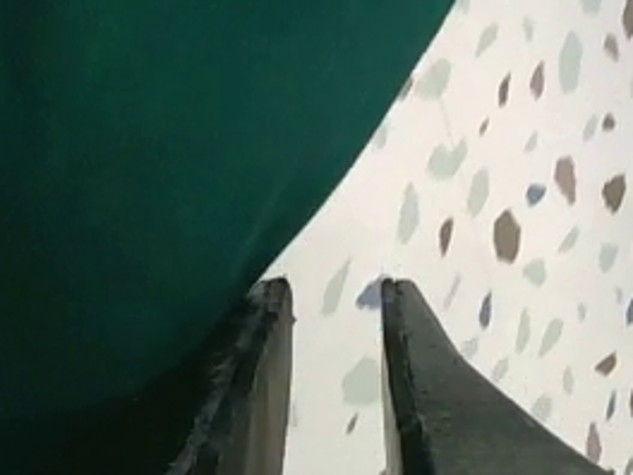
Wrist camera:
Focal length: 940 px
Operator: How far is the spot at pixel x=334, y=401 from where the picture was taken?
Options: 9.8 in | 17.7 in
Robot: 9.8 in
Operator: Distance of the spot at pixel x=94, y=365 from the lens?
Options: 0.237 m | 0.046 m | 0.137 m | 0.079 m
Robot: 0.137 m
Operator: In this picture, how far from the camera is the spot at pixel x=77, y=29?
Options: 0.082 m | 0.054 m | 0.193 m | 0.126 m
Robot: 0.126 m
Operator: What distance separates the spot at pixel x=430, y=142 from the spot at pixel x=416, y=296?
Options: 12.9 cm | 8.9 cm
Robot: 12.9 cm
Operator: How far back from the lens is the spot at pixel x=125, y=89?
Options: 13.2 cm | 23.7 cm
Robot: 13.2 cm
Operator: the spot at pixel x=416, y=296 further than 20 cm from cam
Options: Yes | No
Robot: No
